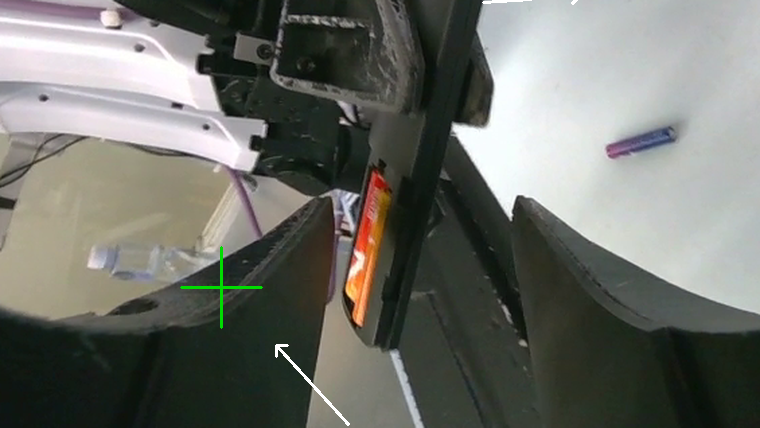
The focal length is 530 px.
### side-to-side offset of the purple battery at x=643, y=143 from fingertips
That's 5.4 inches right.

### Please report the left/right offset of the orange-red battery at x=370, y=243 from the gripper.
0.6 inches left, more or less.

